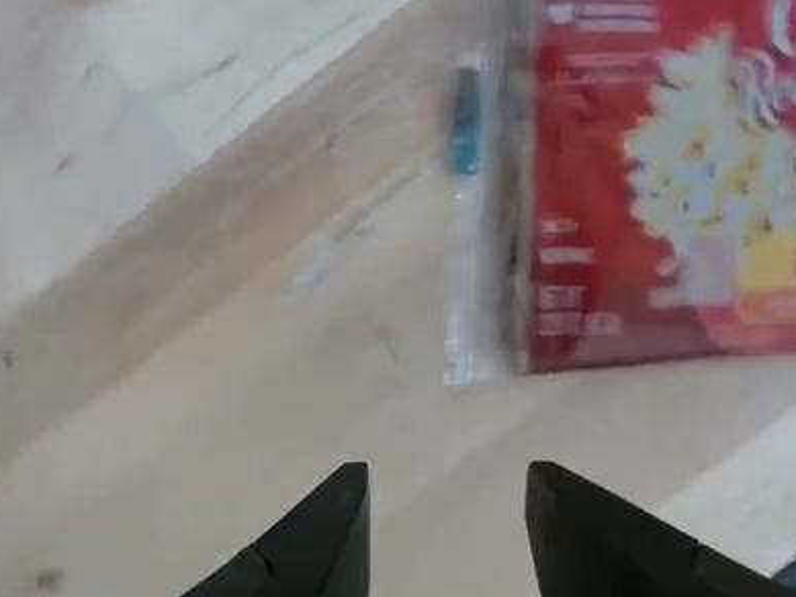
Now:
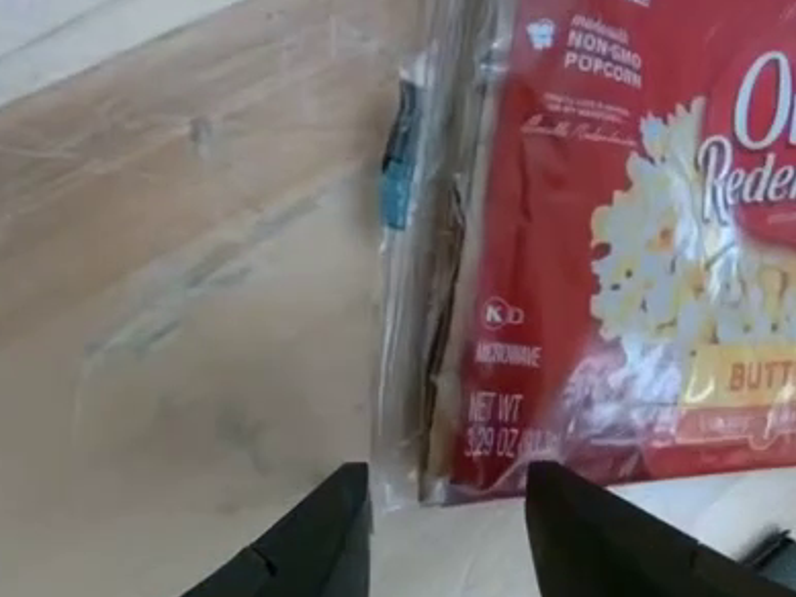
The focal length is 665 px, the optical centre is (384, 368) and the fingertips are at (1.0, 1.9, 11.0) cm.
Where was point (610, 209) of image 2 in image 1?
[639, 133]
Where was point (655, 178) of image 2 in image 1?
[681, 101]
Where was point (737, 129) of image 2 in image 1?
[775, 44]
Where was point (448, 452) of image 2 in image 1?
[526, 334]
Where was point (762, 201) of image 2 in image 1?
out of view
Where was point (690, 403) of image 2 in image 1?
[752, 287]
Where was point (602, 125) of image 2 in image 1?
[622, 69]
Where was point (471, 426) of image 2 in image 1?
[543, 313]
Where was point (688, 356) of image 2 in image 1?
[742, 246]
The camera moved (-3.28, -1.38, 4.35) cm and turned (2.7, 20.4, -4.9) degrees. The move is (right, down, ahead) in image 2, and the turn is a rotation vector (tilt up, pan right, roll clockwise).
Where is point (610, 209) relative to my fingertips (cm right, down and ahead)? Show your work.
Same point in image 1: (639, 133)
Lens distortion: small
With the camera's turn undone = (639, 133) rotated by (-2.7, -20.4, 4.9) degrees = (405, 194)
Shift in x = 405 − 610 = -205 px
Pixels from centre = 405 − 384 = 21 px
Depth = (focal length × move right − pixels from centre × move ahead) / shift = (665 × (-3.28) − 21 × 4.35) / (-205) = (-2181.2 − 91.35) / (-205) = -2272.55 / (-205) = 11.1 cm
Right of the camera = (x − centre x) × depth / focal length = (610 − 384) × 11.1 / 665 = 3.8 cm
Down from the camera = (y − centre y) × depth / focal length = (209 − 368) × 11.1 / 665 = -2.7 cm
From the fingertips = (right, down, depth) − fingertips = (3.8, -2.7, 11.1) − (1.0, 1.9, 11.0) = (2.8, -4.6, 0.1) cm
Between the fingers? no
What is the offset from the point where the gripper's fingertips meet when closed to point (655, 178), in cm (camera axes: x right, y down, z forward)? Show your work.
Same point in image 1: (681, 101)
Lens distortion: small
With the camera's turn undone = (681, 101) rotated by (-2.7, -20.4, 4.9) degrees = (442, 173)
Shift in x = 442 − 655 = -213 px
Pixels from centre = 442 − 384 = 58 px
Depth = (focal length × move right − pixels from centre × move ahead) / shift = (665 × (-3.28) − 58 × 4.35) / (-213) = (-2181.2 − 252.3) / (-213) = -2433.5 / (-213) = 11.4 cm
Right of the camera = (x − centre x) × depth / focal length = (655 − 384) × 11.4 / 665 = 4.6 cm
Down from the camera = (y − centre y) × depth / focal length = (178 − 368) × 11.4 / 665 = -3.3 cm
From the fingertips = (right, down, depth) − fingertips = (4.6, -3.3, 11.4) − (1.0, 1.9, 11.0) = (3.6, -5.2, 0.4) cm
Between the fingers? no
